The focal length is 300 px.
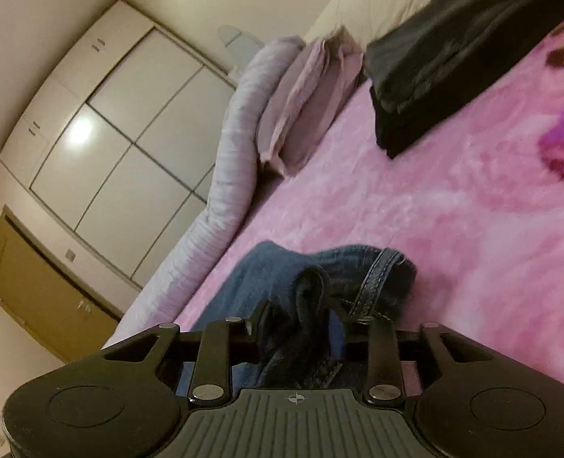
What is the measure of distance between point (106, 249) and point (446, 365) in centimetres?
226.1

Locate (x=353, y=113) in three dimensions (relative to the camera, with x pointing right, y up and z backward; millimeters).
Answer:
(166, 273, -658)

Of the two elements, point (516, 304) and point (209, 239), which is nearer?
point (516, 304)

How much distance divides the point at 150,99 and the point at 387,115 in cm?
206.3

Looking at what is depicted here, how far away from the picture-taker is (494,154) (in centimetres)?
18.7

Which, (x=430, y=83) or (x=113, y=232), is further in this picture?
(x=113, y=232)

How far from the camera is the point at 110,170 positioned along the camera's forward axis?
1872mm

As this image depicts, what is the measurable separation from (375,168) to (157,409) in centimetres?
37.4

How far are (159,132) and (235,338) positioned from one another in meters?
2.15

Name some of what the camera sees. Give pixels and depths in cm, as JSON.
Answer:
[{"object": "rolled lilac quilt", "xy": [232, 180], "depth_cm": 83.9}]

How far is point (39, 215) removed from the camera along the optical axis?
1740 mm

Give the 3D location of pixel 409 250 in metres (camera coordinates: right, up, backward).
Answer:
(0.098, -0.016, -0.218)

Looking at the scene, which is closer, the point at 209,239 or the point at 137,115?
the point at 209,239

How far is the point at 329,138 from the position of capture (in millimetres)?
714

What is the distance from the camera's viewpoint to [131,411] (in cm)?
4.6

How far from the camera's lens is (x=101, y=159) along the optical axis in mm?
1848

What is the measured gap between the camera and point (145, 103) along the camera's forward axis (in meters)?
1.88

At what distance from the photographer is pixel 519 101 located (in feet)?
0.61
